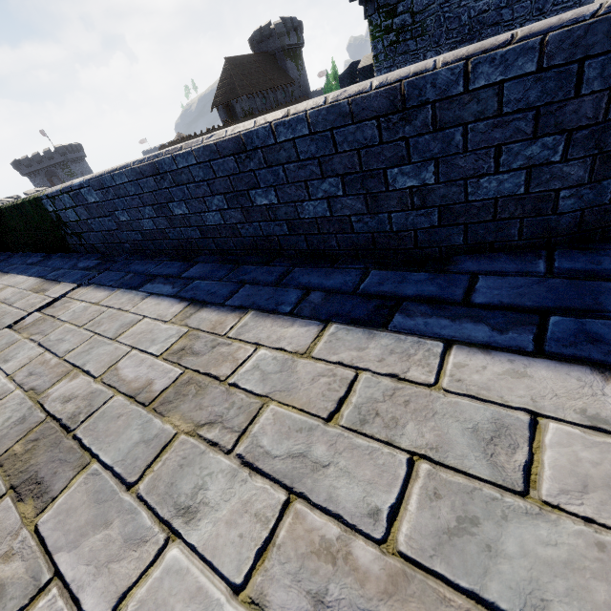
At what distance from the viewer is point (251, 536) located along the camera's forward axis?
3.12 ft

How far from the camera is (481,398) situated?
1127 millimetres

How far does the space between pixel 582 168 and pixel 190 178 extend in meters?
2.65

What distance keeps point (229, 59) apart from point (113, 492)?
204ft

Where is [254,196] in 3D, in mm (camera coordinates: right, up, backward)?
(-402, 861, -2406)

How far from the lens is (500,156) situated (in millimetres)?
1533

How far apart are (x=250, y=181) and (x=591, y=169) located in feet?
6.60

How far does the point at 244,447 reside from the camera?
1.22 metres

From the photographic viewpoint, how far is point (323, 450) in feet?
3.65

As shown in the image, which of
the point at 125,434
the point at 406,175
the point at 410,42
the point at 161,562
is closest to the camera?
the point at 161,562

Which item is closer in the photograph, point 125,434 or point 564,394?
point 564,394

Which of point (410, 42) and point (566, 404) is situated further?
point (410, 42)

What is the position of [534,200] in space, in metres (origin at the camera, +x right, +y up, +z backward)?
(1.20, 0.55, -1.60)

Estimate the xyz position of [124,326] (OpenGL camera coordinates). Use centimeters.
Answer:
(-145, -16, -244)

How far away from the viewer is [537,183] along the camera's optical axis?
1.55 m

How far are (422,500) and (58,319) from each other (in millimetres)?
3534

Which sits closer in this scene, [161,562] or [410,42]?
[161,562]

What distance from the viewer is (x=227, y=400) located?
1487 millimetres

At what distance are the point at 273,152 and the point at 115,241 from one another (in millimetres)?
3207

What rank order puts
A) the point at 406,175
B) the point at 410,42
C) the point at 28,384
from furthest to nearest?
1. the point at 410,42
2. the point at 28,384
3. the point at 406,175

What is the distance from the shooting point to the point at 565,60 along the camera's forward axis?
4.14 feet

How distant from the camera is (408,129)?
63.1 inches

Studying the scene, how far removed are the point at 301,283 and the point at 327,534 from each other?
5.02 ft
